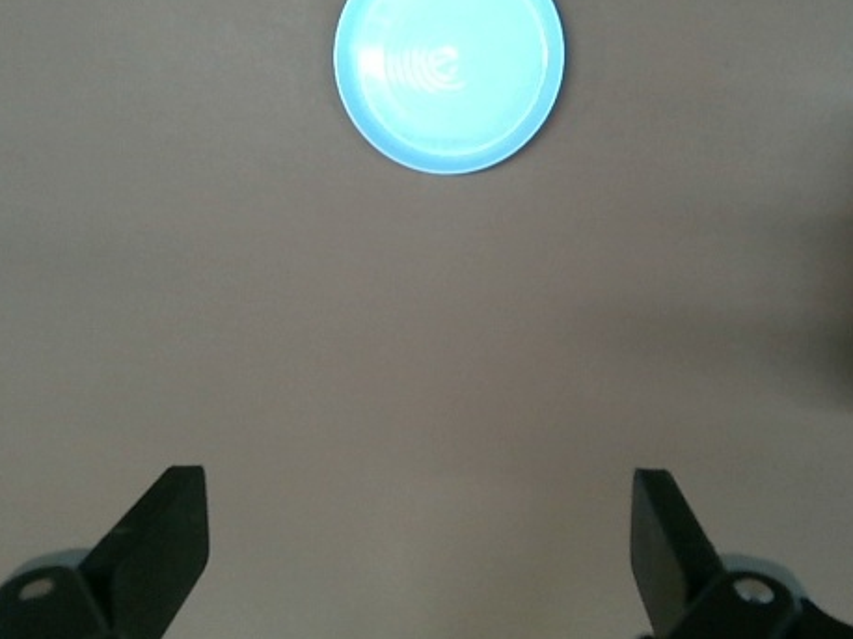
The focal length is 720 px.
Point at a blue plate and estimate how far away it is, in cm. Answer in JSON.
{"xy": [447, 56], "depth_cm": 58.6}
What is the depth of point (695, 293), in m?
0.60
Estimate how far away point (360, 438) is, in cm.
65.1
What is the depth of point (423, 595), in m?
0.67
